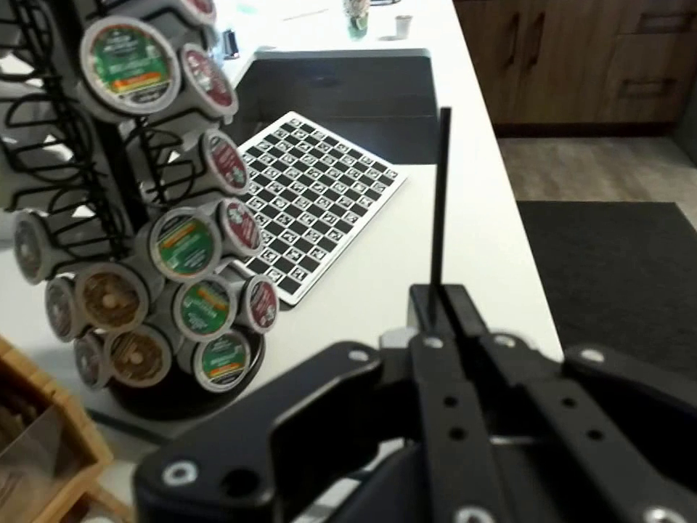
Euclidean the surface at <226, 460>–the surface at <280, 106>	39 inches
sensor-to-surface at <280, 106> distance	40 inches
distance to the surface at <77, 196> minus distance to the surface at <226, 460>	10 inches
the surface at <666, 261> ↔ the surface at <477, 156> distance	57 inches
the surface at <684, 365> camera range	61 inches
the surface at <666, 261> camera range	75 inches
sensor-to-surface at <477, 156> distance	31 inches
